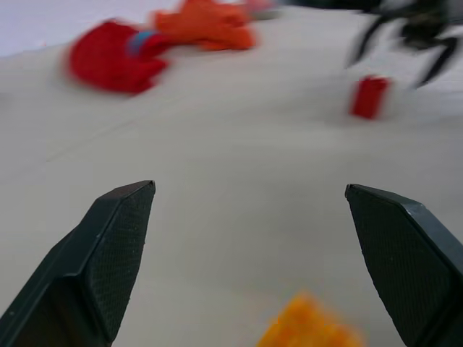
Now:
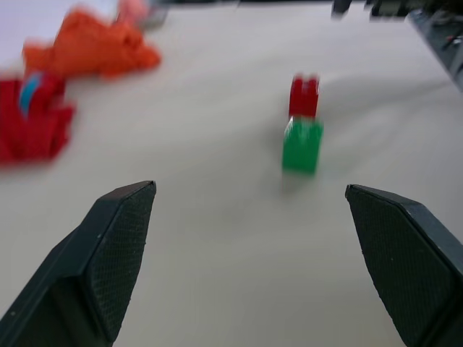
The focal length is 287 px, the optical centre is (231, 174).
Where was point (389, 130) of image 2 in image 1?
[458, 142]
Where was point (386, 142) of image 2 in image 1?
[447, 151]
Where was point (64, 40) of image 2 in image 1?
[185, 10]
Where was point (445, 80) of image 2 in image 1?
out of view
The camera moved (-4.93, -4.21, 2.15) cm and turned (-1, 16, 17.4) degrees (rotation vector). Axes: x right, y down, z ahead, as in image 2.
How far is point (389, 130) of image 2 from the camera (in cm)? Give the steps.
Same point in image 1: (458, 142)
Lens distortion: small
With the camera's turn undone = (458, 142) rotated by (1, -16, -17.4) degrees = (334, 96)
Parallax in x = 334 - 389 = -55 px
Pixels from centre = 334 - 231 = 103 px
Depth = (focal length * move right - pixels from centre * move ahead) / parallax = (287 * (-4.93) - 103 * 2.15) / (-55) = (-1414.91 - 221.45) / (-55) = -1636.36 / (-55) = 29.8 cm
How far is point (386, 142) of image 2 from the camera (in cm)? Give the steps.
Same point in image 1: (447, 151)
Lens distortion: small
With the camera's turn undone = (447, 151) rotated by (1, -16, -17.4) degrees = (328, 106)
Parallax in x = 328 - 386 = -58 px
Pixels from centre = 328 - 231 = 97 px
Depth = (focal length * move right - pixels from centre * move ahead) / parallax = (287 * (-4.93) - 97 * 2.15) / (-58) = (-1414.91 - 208.55) / (-58) = -1623.46 / (-58) = 28.0 cm
